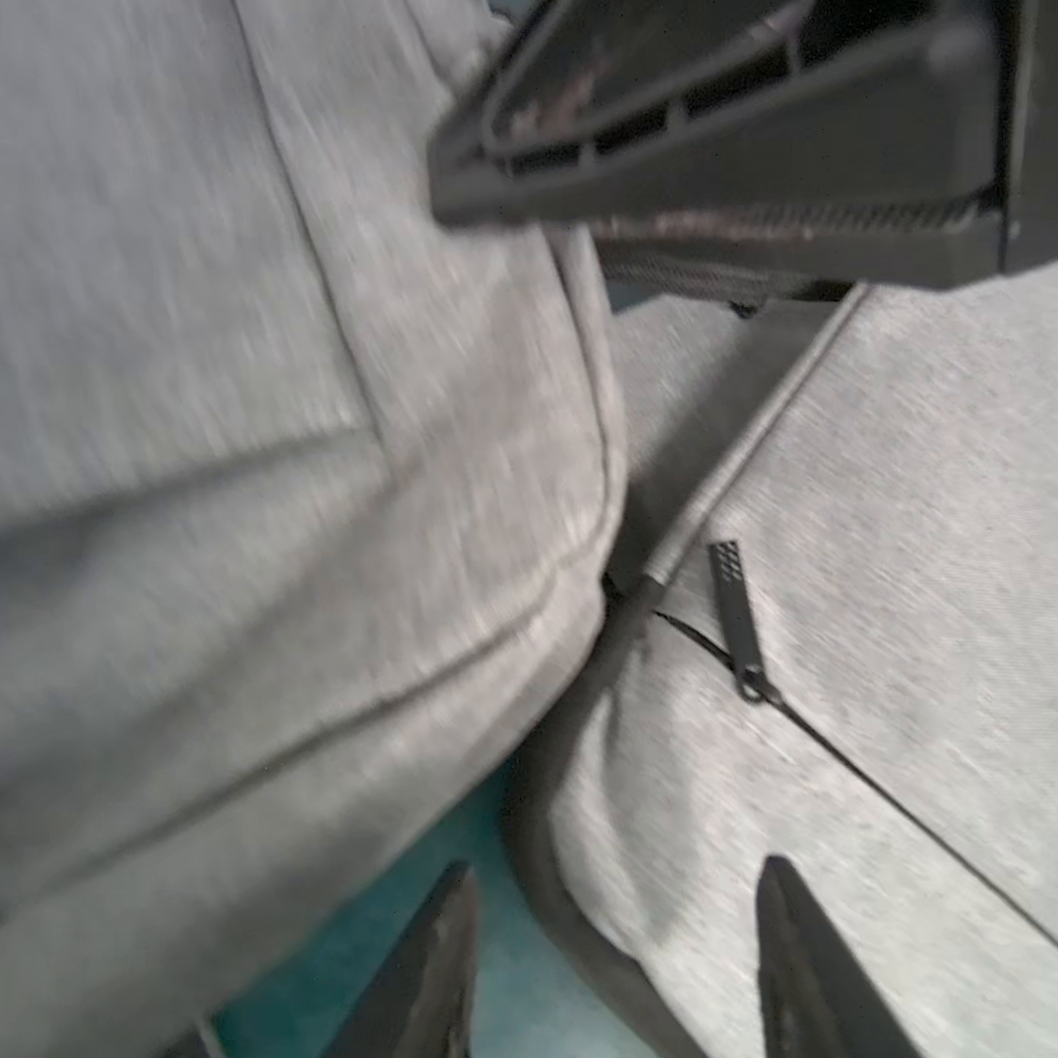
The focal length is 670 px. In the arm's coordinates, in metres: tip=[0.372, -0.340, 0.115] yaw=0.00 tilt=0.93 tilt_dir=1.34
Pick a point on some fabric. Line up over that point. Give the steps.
Fabric: pixel (149, 467)
Spot straight below the gripper: (554, 899)
Gap right in the image ~ -0.069 m
Gap up in the image ~ 0.051 m
Image right, in the arm's axes = (cos(yaw), sin(yaw)) = (cos(0.00), sin(0.00)) = (1.000, 0.000)
Image up, in the arm's axes = (-sin(yaw), cos(yaw)) = (0.000, 1.000)
Move = gap right * image right + gap up * image up = -0.069 * (1.000, 0.000) + 0.051 * (0.000, 1.000) = (-0.069, 0.051) m
Goal = tip + move = (0.372, -0.340) + (-0.069, 0.051) = (0.303, -0.289) m
Distance to move = sqrt((-0.069)**2 + 0.051**2) = 0.086 m
Lined up to begin with (within 0.02 m)? 0.086 >= 0.02, so no
